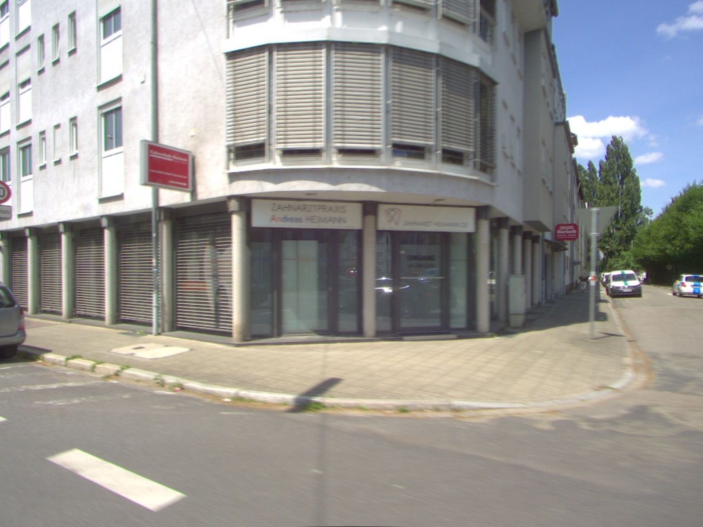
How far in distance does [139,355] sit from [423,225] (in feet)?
19.7

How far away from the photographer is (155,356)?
745 cm

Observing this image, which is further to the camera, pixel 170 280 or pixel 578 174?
pixel 578 174

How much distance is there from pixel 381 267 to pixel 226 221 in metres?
3.42

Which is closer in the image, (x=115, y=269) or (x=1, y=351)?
(x=1, y=351)

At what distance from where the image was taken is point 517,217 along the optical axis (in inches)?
485

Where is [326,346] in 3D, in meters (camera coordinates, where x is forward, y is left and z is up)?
(8.31, 0.48, -1.55)

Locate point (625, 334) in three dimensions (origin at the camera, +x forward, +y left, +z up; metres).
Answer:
(10.79, -6.85, -1.71)

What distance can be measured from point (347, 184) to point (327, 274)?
2.09 meters

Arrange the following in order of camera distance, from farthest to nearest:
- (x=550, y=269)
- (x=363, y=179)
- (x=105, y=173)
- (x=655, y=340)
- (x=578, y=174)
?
(x=578, y=174) → (x=550, y=269) → (x=105, y=173) → (x=655, y=340) → (x=363, y=179)

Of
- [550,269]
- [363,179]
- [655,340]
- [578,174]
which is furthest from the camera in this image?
[578,174]

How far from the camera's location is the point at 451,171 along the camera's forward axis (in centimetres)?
857

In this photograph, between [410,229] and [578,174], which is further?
[578,174]

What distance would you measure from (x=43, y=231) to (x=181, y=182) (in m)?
8.42

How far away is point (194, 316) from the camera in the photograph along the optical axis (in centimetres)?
953

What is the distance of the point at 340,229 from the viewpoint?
909 cm

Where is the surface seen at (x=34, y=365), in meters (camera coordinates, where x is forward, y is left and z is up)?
(7.44, 5.50, -1.70)

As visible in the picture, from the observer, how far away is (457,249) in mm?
9895

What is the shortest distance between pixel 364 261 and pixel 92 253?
8893mm

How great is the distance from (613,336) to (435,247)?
4.88 meters

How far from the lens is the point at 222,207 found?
29.2 ft

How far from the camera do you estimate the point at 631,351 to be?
8.62 metres

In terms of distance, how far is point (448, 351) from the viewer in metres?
7.97
